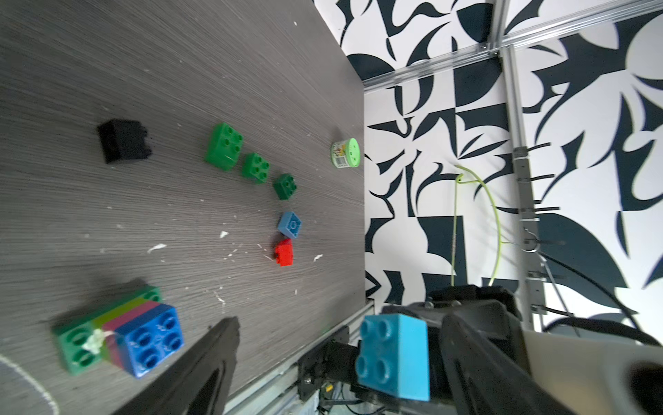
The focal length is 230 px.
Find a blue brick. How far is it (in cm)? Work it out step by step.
Position in the image: (392, 360)
Opposite edges: (357, 357), (428, 357)
Span in the image = 428 - 357 = 71 px
Actual span ≈ 3.4 cm
Depth = focal length × actual span / span in the image = 230 × 3.4 / 71 = 11.0 cm
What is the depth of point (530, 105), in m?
0.660
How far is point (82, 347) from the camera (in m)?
0.171
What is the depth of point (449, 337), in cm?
8.4
